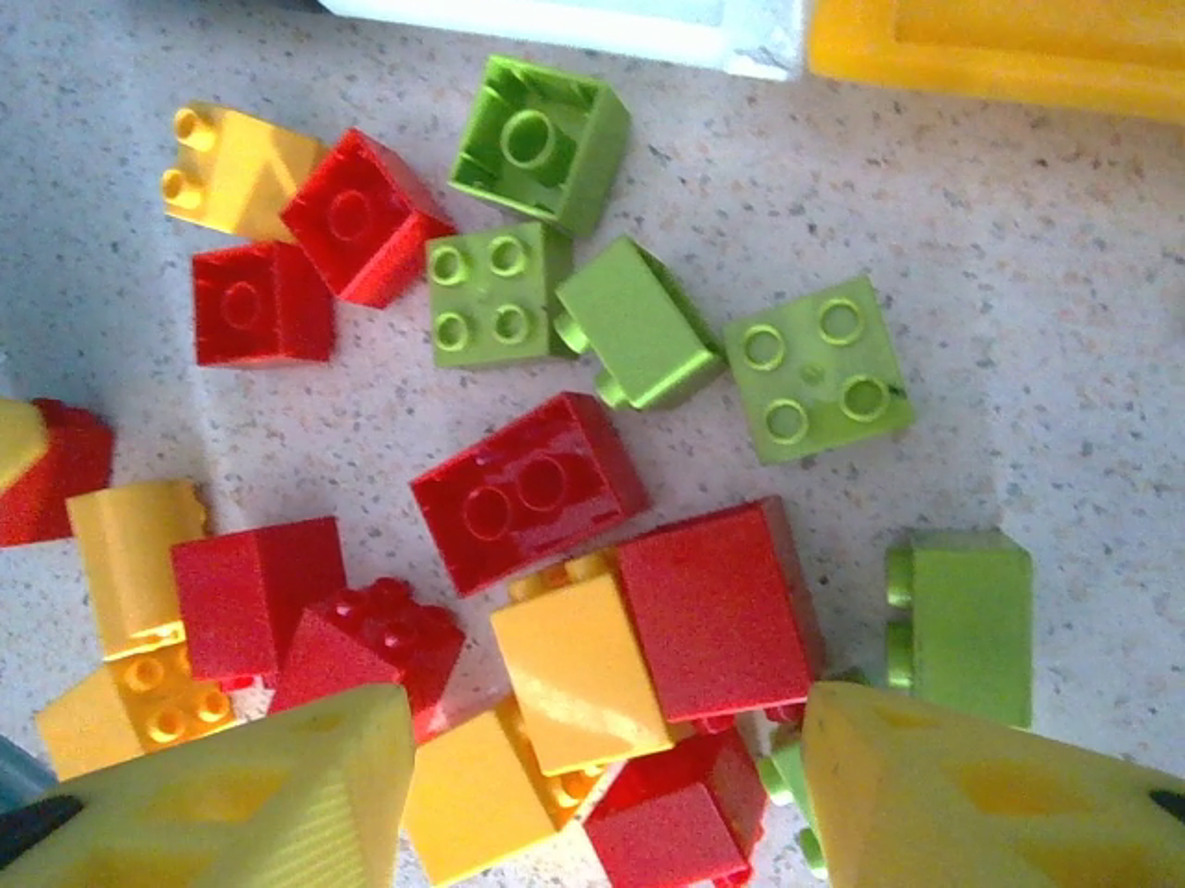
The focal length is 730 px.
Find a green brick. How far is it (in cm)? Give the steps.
Position in the image: (811, 359)
Opposite edges: (743, 395), (893, 349)
Size in the image = sqrt((893 - 743)**2 + (395 - 349)**2) = 157 px
Real size ~ 3.1 cm
Distance = focal length * real size / size in the image = 730 * 3.1 / 157 = 14.4 cm
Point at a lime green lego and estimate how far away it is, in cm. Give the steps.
Position in the image: (545, 139)
Opposite edges: (471, 119), (617, 167)
Size in the image = sqrt((617 - 471)**2 + (167 - 119)**2) = 154 px
Real size ~ 3.6 cm
Distance = focal length * real size / size in the image = 730 * 3.6 / 154 = 17.1 cm
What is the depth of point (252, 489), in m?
0.228
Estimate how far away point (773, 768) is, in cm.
14.6
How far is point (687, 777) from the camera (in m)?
0.152
